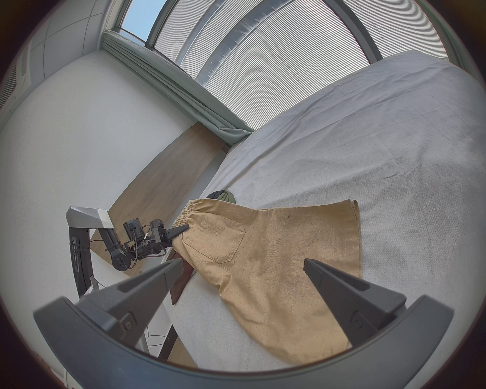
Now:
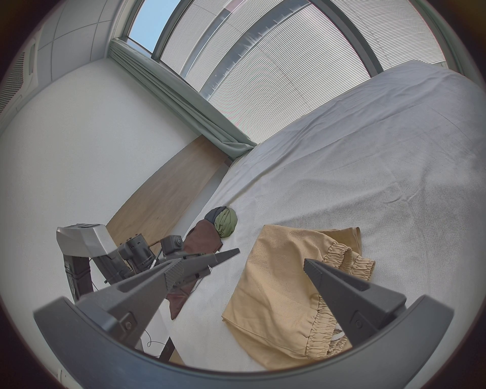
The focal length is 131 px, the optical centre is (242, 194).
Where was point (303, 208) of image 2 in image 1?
[301, 186]
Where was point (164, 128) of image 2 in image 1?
[159, 116]
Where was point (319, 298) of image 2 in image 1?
hidden
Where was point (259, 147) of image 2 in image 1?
[256, 132]
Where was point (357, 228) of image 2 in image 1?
[354, 201]
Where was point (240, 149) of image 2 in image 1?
[237, 135]
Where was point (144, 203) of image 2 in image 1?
[142, 191]
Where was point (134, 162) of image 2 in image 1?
[131, 151]
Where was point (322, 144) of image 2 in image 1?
[320, 127]
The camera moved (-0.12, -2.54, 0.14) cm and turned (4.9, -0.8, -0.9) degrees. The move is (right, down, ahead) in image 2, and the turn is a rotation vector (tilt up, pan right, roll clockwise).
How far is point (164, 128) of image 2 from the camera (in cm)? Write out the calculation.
In image 1: (159, 116)
Lens distortion: too large to triangulate
Estimated depth ~ 110.3 cm
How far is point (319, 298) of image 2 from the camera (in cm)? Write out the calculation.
In image 1: hidden, so can't triangulate
Estimated depth ~ 13.8 cm
